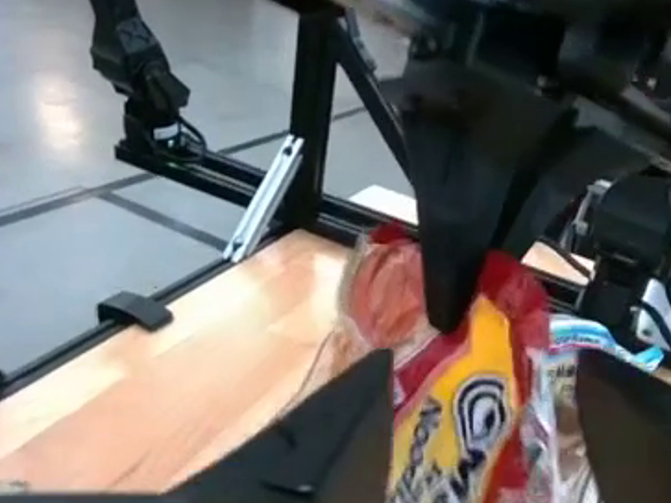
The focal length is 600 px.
- gripper move toward the packet at <470, 433> (centimetres): left: 0.0; down: 2.6; forward: 1.8
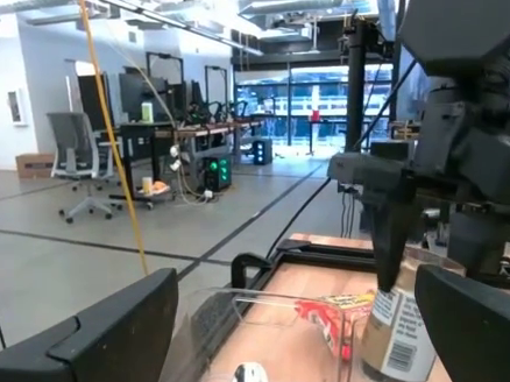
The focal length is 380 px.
- gripper move toward the jar at <395, 337> (centimetres): right: 9.4; down: 13.3; forward: 14.2
